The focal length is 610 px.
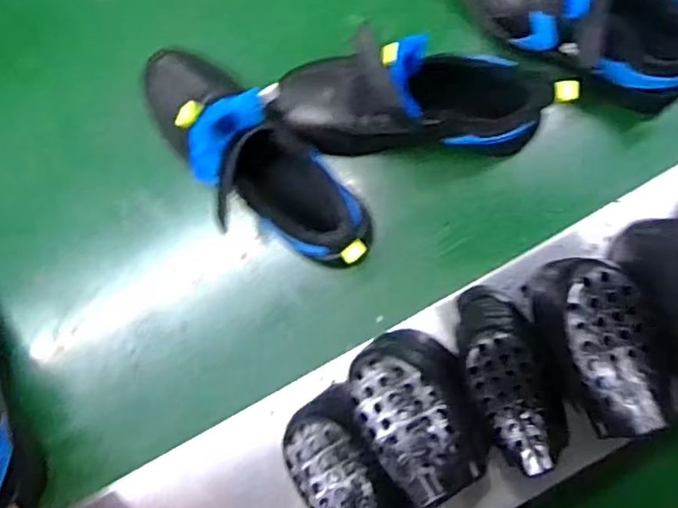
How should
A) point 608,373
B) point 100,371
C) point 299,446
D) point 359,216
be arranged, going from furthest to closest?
point 100,371
point 359,216
point 299,446
point 608,373

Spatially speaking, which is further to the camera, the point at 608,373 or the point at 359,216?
the point at 359,216

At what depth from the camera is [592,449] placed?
704 mm

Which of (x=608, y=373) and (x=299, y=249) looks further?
(x=299, y=249)

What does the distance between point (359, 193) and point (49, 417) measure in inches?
16.74

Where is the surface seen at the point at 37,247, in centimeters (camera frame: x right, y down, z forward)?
(-32.8, -0.6, 69.6)

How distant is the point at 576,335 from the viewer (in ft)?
1.61

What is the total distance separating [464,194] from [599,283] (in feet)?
0.80

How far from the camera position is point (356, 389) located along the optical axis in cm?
51.4

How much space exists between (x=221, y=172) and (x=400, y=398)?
25.7cm

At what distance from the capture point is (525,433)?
0.51 m

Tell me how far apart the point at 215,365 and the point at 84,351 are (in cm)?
14.3

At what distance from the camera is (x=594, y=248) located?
0.66 m

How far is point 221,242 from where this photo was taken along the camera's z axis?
701 mm

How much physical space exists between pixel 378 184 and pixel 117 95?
30.0 centimetres

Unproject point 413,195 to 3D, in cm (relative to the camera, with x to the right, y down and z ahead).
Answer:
(8.7, -6.7, 70.0)

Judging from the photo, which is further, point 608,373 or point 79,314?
point 79,314

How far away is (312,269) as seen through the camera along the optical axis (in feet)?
2.30

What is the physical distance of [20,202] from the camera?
0.70m

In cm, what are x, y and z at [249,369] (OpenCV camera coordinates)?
(-9.9, 13.2, 69.6)

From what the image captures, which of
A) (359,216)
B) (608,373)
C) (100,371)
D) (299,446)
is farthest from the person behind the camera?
(100,371)

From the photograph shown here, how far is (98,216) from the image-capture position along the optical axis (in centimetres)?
70.4

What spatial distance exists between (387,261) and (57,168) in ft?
1.24
